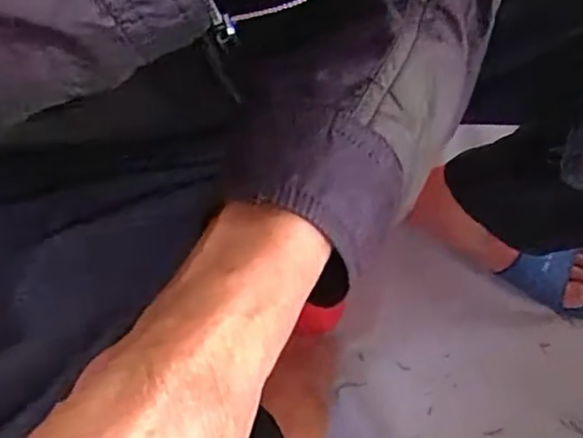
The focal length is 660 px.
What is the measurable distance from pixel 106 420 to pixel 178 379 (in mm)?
21

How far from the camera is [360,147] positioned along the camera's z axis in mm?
249

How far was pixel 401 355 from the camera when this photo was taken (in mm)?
790

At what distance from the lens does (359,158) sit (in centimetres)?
24.7

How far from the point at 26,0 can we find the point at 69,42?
2.3 centimetres

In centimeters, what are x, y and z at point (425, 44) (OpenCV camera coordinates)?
(5.6, -7.3, 27.2)

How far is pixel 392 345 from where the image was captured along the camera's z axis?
0.798 meters

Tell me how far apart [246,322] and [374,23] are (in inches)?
5.52

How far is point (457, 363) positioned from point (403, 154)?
557 mm

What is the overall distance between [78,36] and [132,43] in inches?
0.77

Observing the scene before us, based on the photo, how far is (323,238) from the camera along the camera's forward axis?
9.20 inches

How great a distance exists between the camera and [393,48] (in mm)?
266

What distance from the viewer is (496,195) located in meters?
0.630

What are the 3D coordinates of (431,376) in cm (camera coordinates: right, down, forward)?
(16.9, 18.9, 76.8)

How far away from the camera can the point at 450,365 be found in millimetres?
761

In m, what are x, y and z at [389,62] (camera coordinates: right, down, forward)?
(0.040, -0.062, 0.263)

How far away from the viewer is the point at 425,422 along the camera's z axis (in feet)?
2.489
